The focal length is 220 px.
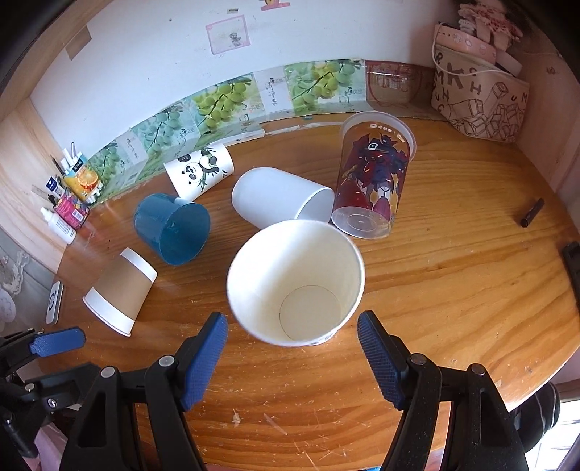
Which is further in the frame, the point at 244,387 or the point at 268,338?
the point at 244,387

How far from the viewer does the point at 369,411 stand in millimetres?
134

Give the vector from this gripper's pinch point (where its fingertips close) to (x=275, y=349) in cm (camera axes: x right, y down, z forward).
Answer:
(-1.6, 4.1, 4.5)

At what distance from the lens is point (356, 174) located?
17.3 cm

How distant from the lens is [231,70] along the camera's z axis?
296mm

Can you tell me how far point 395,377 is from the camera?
6.5 centimetres

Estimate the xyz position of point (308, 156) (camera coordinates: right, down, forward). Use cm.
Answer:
(2.1, -14.0, 29.3)

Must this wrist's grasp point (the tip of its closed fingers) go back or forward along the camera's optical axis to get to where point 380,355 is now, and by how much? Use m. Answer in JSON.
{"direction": "back", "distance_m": 0.049}

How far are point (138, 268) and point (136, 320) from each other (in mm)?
69

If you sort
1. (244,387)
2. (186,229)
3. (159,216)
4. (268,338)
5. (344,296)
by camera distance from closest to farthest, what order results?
(268,338)
(344,296)
(244,387)
(159,216)
(186,229)

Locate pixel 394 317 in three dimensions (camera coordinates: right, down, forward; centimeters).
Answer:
(8.4, 5.2, 16.9)

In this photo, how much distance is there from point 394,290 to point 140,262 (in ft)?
0.826

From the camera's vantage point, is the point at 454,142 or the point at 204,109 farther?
the point at 204,109

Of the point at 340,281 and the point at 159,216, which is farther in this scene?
the point at 159,216

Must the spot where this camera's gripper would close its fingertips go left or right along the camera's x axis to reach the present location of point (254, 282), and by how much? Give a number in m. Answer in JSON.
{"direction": "left", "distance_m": 0.024}

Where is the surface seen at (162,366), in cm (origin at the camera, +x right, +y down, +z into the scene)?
(-4.9, 4.1, 6.6)

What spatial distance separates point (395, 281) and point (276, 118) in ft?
1.217

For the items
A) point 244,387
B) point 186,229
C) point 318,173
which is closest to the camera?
point 244,387

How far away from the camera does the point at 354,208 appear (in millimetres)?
168

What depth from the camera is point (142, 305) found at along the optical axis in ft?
0.714

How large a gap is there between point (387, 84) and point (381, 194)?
361 mm

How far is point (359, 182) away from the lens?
170 millimetres

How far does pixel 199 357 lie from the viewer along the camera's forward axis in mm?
77

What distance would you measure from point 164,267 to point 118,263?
62mm

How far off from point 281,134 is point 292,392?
14.35 inches

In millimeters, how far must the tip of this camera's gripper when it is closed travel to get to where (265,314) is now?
18

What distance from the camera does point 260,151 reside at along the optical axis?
321 mm
